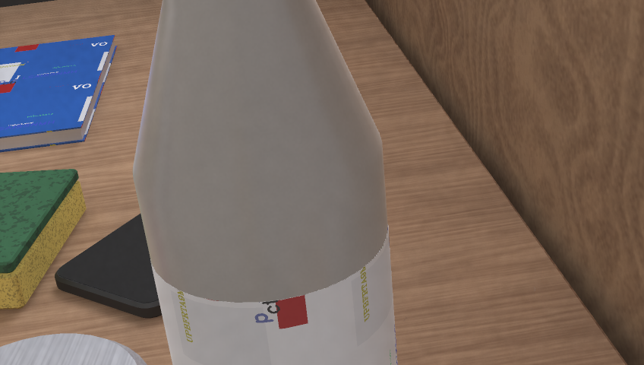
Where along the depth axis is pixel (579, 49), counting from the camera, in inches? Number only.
14.2
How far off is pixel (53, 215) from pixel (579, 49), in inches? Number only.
10.6
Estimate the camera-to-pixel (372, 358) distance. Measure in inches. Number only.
8.5
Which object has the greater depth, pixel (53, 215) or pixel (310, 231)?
pixel (53, 215)
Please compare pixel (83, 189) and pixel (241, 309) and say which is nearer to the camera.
pixel (241, 309)
